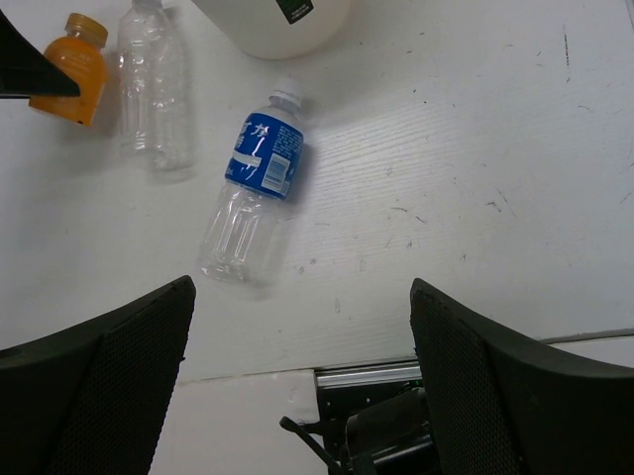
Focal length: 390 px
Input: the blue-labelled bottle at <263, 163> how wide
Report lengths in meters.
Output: 0.062
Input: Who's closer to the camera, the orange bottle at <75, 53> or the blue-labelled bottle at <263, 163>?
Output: blue-labelled bottle
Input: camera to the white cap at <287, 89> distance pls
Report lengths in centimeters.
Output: 37.6
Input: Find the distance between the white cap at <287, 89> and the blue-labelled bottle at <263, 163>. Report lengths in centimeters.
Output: 8.1
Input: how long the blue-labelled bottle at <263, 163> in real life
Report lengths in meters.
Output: 0.220
